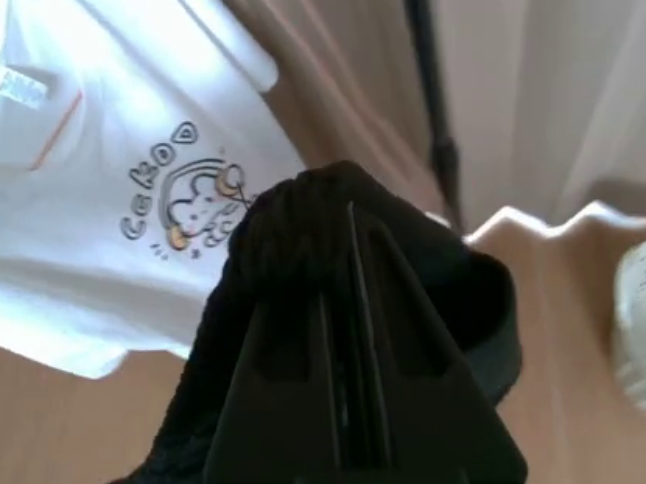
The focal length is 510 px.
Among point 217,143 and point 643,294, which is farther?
point 643,294

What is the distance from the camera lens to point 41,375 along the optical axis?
1612 millimetres

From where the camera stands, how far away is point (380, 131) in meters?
0.982

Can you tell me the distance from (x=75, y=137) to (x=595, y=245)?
4.036ft

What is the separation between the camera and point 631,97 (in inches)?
34.70

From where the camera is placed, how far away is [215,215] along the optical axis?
0.793 metres

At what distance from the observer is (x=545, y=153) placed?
1.051m

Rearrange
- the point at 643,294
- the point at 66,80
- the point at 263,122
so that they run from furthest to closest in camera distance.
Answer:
the point at 643,294 → the point at 263,122 → the point at 66,80

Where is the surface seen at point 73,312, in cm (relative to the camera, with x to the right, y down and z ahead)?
(-28.7, 8.1, 57.2)

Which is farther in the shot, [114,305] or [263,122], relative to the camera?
[263,122]

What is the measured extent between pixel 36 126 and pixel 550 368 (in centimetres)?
116.9

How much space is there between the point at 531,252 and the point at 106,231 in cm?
108.6

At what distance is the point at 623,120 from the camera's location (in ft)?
3.089

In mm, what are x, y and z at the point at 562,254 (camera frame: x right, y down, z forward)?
(608, 32, 1324)

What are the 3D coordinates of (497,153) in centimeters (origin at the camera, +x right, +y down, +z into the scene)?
(36.4, -18.5, 108.5)

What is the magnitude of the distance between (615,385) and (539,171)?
20.09 inches

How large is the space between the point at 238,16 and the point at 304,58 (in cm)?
11.1

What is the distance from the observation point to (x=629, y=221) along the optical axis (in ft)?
4.274

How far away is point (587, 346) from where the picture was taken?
1219 millimetres

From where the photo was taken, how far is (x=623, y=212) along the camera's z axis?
4.219ft

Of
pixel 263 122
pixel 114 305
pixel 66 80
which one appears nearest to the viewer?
pixel 66 80

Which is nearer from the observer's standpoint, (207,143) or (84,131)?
(84,131)

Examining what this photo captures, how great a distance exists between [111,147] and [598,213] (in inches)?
47.27
